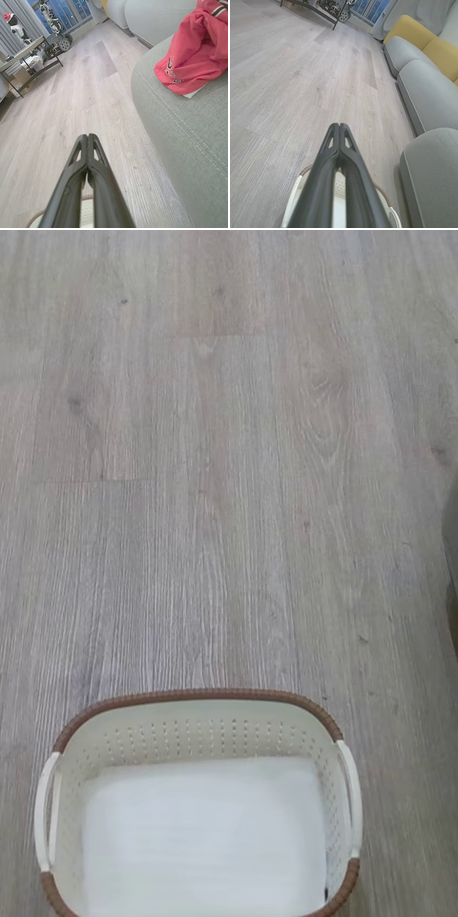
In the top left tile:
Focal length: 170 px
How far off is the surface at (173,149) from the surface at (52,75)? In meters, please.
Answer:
about 2.194 m
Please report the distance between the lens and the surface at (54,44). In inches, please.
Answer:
about 117.3 in
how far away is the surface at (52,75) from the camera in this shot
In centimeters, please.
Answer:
about 218.5 cm
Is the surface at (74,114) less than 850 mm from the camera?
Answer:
no
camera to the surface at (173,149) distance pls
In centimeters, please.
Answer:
about 27.6 cm
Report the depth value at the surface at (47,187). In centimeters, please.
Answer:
about 76.4 cm
